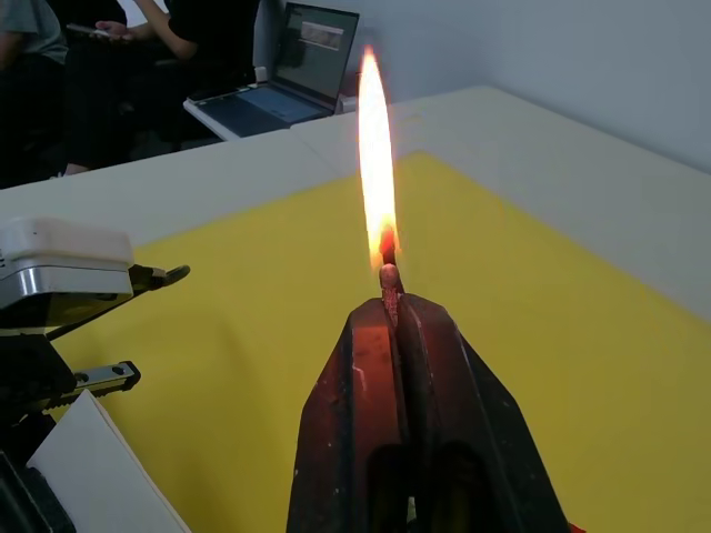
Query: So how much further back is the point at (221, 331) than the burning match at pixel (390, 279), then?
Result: 21.2 centimetres
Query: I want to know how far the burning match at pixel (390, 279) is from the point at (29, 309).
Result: 13.8 centimetres
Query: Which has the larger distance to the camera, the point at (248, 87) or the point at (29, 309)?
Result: the point at (248, 87)
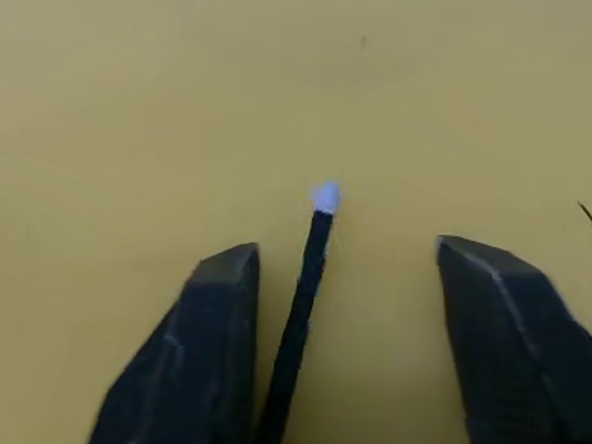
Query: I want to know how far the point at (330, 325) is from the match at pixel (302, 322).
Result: 0.6 centimetres
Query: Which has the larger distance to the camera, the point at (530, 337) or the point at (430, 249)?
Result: the point at (430, 249)
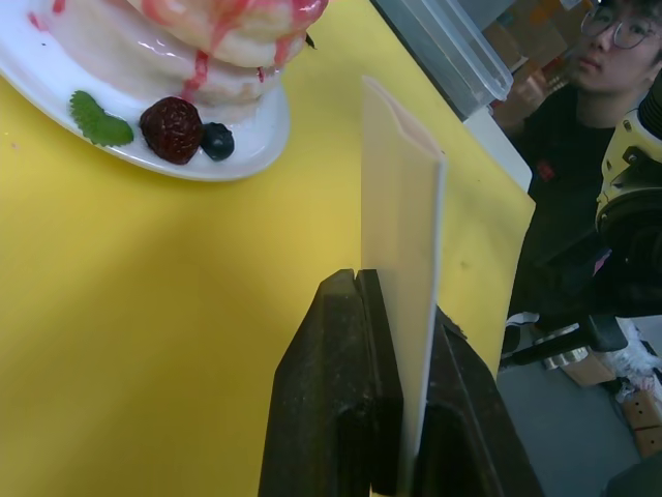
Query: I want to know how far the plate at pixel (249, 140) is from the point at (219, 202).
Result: 2.5 centimetres
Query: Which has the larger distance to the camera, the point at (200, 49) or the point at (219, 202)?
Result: the point at (219, 202)
